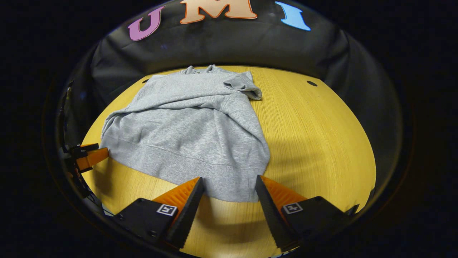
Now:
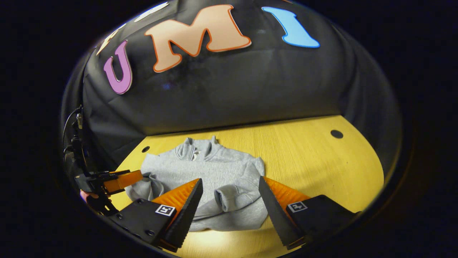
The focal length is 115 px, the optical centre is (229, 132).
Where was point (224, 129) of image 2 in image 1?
[220, 66]
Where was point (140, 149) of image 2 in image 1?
[138, 83]
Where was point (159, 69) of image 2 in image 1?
[184, 22]
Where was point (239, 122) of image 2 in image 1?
[233, 63]
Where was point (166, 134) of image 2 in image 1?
[167, 70]
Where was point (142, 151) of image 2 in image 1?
[142, 82]
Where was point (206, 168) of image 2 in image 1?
[207, 76]
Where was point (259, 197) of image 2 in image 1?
[247, 84]
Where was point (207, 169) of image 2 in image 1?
[208, 76]
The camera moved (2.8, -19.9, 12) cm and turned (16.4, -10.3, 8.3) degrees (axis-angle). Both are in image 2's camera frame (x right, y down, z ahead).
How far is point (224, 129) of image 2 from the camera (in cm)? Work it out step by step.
Same point in image 1: (220, 66)
Lens distortion: too large to triangulate
Depth ≈ 44.8 cm
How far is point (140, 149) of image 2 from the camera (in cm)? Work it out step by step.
Same point in image 1: (138, 83)
Lens distortion: too large to triangulate
Depth ≈ 46.3 cm
